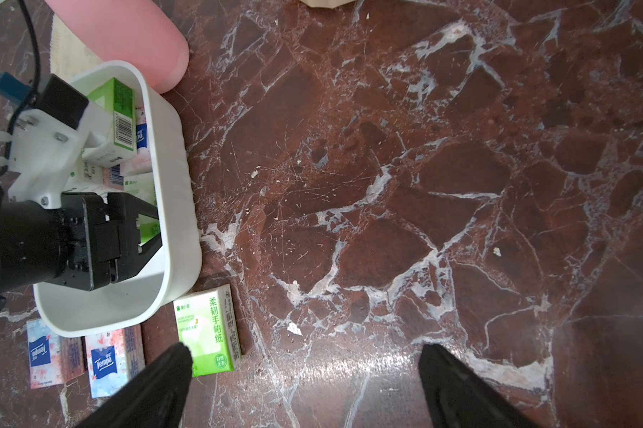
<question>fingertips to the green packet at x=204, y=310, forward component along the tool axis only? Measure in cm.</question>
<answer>Still 11.1 cm.</answer>
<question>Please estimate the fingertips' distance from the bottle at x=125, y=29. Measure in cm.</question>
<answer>The gap is 31.6 cm.</answer>
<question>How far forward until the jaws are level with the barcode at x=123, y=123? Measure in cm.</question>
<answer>The barcode at x=123, y=123 is 20.2 cm ahead.</answer>
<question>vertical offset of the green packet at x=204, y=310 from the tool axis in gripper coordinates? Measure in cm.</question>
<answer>Move 9.8 cm down.</answer>
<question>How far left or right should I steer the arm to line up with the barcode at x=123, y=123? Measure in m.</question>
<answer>0.193 m to the left, more or less.</answer>
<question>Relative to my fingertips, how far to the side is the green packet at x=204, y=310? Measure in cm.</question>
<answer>That's 10.1 cm to the left.</answer>
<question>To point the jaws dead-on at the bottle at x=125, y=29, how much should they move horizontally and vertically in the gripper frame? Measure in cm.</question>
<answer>You'd move 17.8 cm to the left and 13.4 cm up.</answer>
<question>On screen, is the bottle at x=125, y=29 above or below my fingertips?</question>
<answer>The bottle at x=125, y=29 appears above the fingertips in the frame.</answer>
